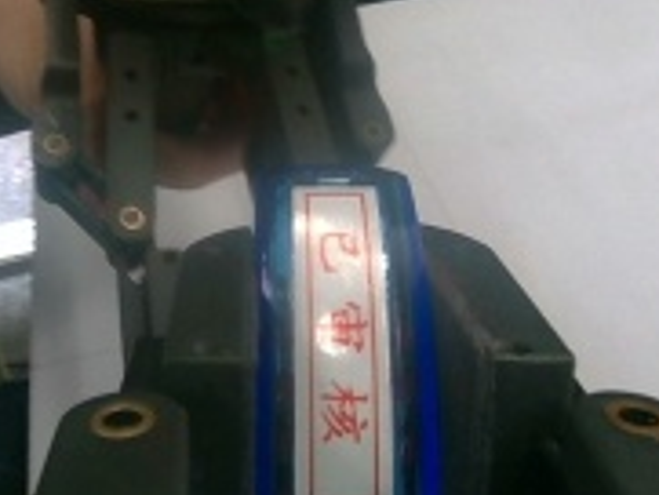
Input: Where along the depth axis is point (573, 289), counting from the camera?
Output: 34.8 centimeters
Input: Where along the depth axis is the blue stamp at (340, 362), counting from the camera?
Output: 8.5 centimeters
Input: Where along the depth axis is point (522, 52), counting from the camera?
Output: 48.0 centimeters
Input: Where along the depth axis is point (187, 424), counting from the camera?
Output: 7.0 centimeters
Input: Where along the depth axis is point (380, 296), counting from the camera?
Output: 8.8 centimeters
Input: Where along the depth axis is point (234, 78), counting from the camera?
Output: 19.7 centimeters
